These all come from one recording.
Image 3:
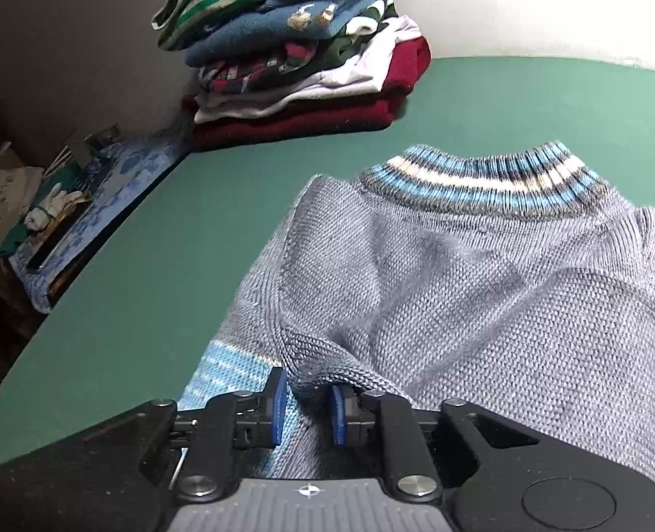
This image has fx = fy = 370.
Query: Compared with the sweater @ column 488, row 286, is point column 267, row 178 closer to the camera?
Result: nope
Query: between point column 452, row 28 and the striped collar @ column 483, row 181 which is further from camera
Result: point column 452, row 28
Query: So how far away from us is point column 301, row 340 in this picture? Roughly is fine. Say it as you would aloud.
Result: fifteen centimetres
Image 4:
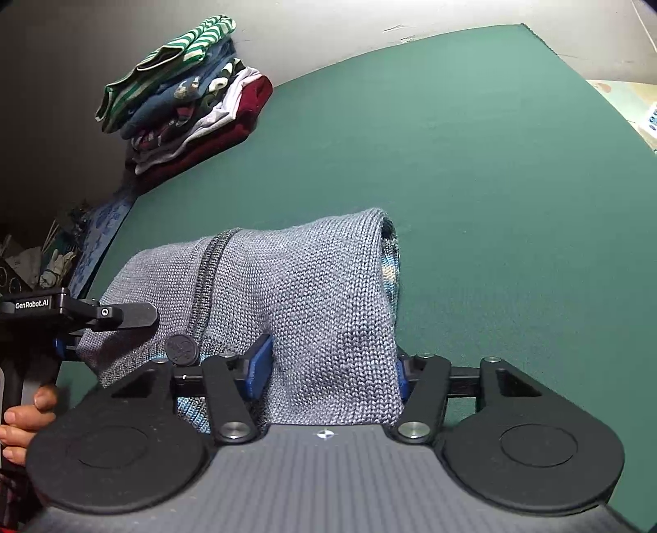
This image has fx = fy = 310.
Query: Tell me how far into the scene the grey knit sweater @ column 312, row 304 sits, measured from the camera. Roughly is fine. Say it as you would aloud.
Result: thirteen centimetres
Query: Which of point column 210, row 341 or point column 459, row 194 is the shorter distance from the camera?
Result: point column 210, row 341
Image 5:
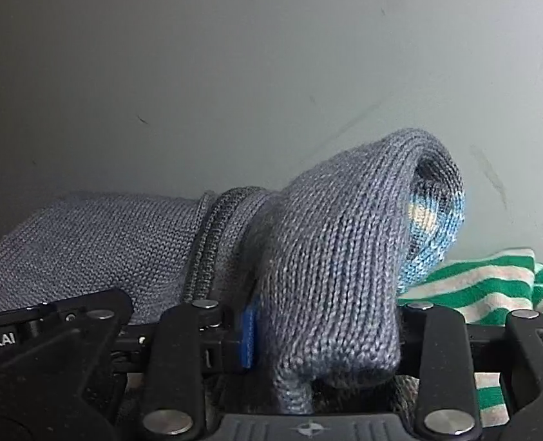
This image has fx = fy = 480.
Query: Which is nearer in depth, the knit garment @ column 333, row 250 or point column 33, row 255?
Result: the knit garment @ column 333, row 250
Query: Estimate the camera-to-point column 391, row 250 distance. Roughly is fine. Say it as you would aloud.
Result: eleven centimetres
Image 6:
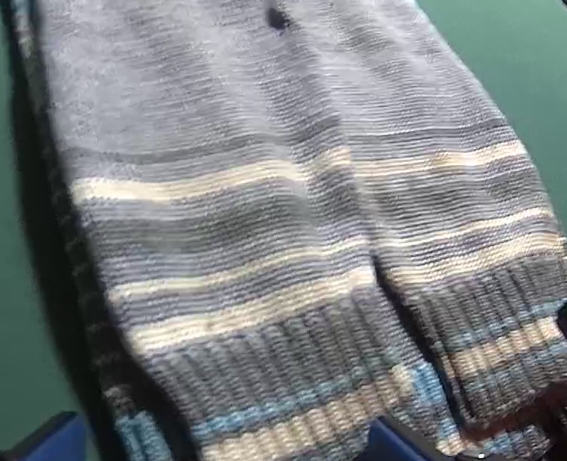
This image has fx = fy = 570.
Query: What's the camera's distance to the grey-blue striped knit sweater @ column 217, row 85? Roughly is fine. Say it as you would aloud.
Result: twenty-two centimetres
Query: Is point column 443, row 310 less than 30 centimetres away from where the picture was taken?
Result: yep
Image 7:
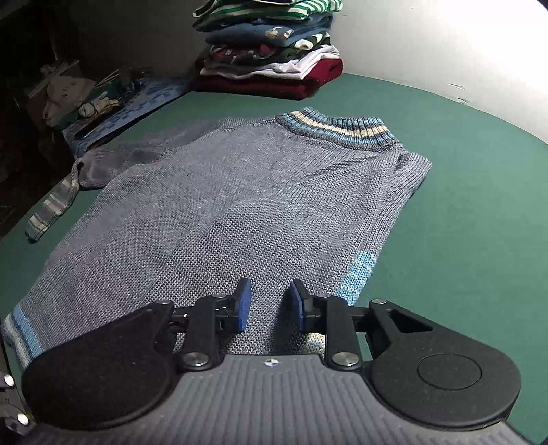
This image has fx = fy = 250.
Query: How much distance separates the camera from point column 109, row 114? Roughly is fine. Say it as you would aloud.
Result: fifty-nine centimetres
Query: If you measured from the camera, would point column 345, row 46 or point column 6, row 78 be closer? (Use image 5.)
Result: point column 345, row 46
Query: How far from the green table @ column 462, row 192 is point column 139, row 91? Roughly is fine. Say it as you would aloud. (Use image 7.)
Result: ninety centimetres
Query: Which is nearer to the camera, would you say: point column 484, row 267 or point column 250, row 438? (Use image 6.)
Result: point column 250, row 438
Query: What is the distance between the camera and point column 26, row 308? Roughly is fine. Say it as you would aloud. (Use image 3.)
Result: one hundred centimetres
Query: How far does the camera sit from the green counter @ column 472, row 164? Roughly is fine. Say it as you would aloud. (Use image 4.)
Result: twenty-two centimetres
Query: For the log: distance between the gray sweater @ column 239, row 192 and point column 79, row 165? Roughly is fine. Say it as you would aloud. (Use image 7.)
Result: twenty-seven centimetres
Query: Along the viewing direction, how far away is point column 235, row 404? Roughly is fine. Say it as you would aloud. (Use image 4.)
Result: seven centimetres
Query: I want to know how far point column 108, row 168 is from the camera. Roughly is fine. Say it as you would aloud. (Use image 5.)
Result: thirty-eight centimetres
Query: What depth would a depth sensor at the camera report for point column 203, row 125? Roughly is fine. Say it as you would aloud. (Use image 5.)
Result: thirty-two centimetres
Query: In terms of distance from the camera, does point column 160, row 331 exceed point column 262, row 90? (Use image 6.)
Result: nope
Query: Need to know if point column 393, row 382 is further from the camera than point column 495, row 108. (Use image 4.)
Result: nope
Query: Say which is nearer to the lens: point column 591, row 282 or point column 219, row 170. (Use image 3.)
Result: point column 591, row 282
